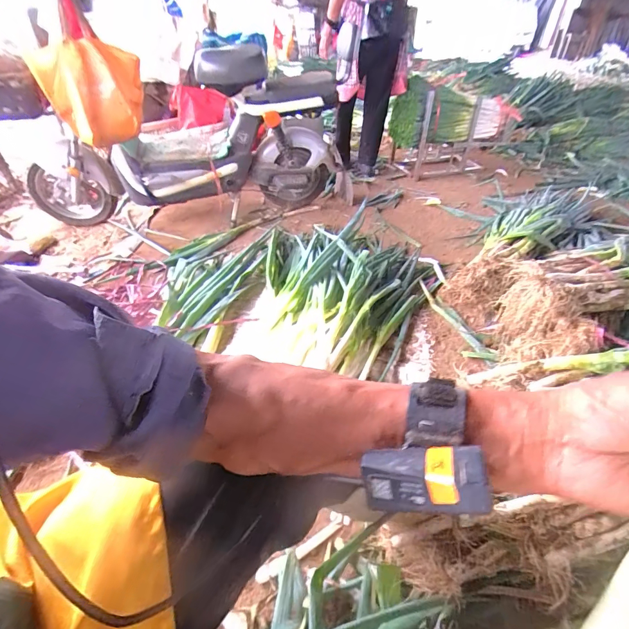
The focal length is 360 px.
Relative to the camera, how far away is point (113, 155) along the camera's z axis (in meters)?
1.598

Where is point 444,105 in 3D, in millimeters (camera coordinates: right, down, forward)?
(746, -1206, 2078)

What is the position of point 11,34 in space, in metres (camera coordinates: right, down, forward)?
(-1.137, -1.051, 1.354)

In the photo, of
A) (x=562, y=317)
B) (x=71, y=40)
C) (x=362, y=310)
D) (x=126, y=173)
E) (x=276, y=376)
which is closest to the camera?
(x=276, y=376)

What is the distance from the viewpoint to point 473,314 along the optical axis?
3.751ft

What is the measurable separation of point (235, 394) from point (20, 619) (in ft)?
0.775

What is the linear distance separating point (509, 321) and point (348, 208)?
1231 millimetres

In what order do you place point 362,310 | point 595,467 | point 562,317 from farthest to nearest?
1. point 362,310
2. point 562,317
3. point 595,467

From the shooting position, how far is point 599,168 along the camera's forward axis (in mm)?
2048

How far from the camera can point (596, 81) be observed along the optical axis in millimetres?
2068

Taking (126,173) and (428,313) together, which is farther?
(126,173)

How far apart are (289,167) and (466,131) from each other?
1.132 m

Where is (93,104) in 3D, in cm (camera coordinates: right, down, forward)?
(-85.2, -80.9, 139.1)

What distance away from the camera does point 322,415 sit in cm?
25.6

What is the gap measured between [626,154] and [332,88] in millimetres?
1686

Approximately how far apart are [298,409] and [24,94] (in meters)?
1.719

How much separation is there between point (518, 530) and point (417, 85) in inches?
87.53

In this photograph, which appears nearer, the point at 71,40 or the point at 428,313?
the point at 428,313

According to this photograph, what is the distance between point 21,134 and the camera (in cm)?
192.5

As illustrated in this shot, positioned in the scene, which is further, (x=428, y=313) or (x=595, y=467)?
(x=428, y=313)

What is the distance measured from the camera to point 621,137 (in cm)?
209.3

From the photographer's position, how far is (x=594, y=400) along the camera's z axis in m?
0.209

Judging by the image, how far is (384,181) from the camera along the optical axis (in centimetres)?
237.7
